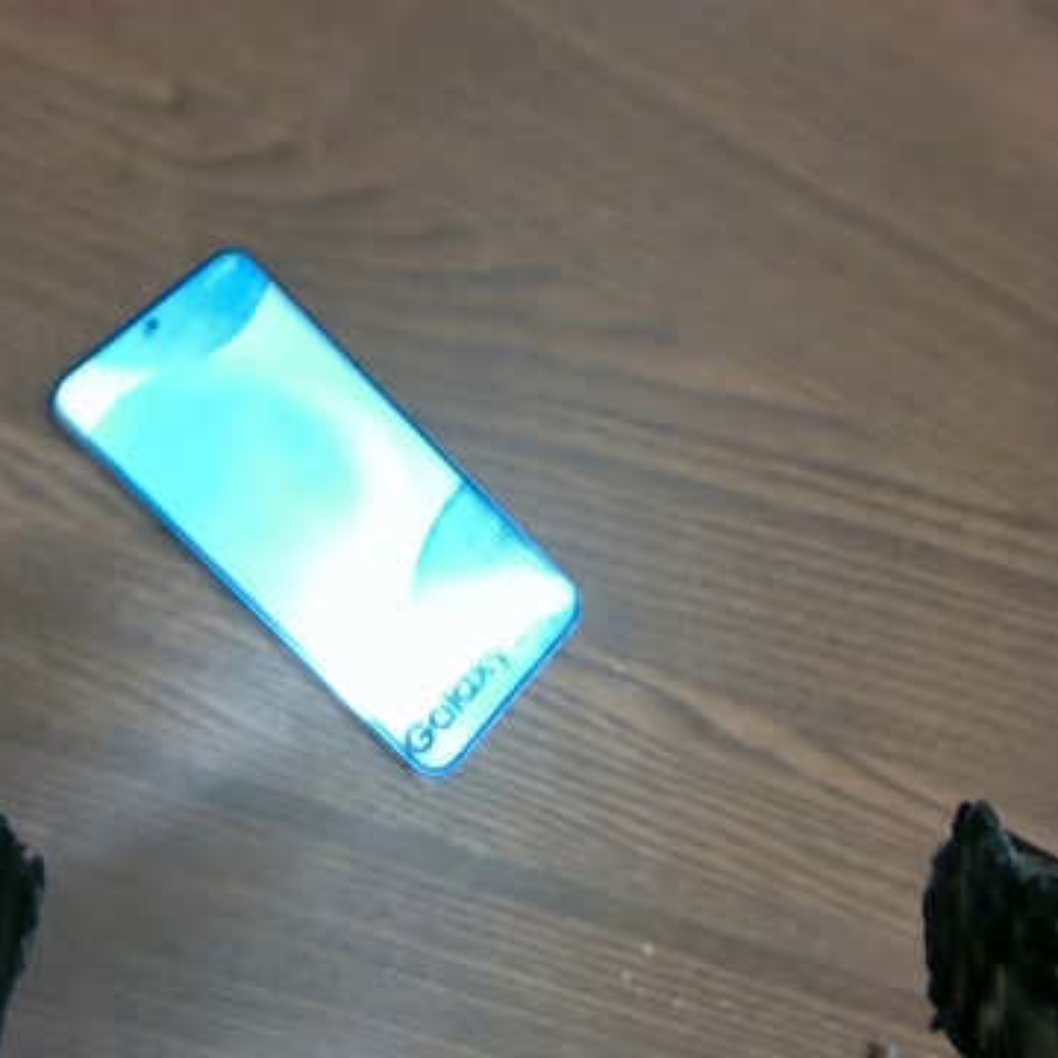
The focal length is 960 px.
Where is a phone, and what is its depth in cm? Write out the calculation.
Location: (218, 401)
Endpoints: (135, 320), (513, 698)
Size in pixels = sqrt((513 - 135)^2 + (698 - 320)^2) = 535 px
Physical size: about 15.7 cm
Distance from the camera = focal length * physical size / size in pixels = 960 * 15.7 / 535 = 28.2 cm
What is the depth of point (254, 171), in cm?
30.4
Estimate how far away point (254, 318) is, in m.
0.284
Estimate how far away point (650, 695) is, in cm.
31.7
